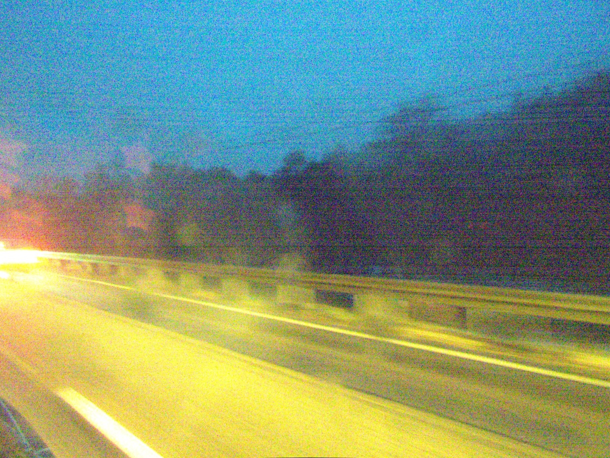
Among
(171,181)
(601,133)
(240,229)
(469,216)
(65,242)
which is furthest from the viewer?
(171,181)

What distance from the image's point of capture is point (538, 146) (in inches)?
977

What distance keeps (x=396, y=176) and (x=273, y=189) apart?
38.4 metres

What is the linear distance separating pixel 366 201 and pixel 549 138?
13.9 metres

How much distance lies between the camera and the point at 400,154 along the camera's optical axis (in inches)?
1126

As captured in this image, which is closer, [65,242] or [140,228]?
[140,228]

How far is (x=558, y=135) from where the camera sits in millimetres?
24466

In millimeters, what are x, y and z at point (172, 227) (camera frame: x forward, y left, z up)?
(42647, 14701, 126)

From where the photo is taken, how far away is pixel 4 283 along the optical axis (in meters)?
12.4

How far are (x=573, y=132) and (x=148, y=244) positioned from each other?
137ft

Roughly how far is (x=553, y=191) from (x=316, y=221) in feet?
134

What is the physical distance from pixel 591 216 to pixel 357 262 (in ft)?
63.1

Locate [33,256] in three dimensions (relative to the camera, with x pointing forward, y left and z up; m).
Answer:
(12.36, 8.67, -0.86)

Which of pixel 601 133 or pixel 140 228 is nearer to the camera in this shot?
pixel 601 133

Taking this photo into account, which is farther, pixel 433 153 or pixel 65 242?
pixel 65 242

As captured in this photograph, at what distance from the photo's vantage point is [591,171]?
60.6ft

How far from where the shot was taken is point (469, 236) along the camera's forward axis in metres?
34.7

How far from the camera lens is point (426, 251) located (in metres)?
29.6

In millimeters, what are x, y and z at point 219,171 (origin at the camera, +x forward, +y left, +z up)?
(65992, 14769, 9663)

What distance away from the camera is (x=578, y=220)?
2155 cm

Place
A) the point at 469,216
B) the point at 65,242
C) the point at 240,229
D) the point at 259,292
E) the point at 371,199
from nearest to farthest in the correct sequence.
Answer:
the point at 259,292
the point at 371,199
the point at 469,216
the point at 240,229
the point at 65,242

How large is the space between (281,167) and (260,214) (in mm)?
8469

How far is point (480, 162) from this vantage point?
3485 cm
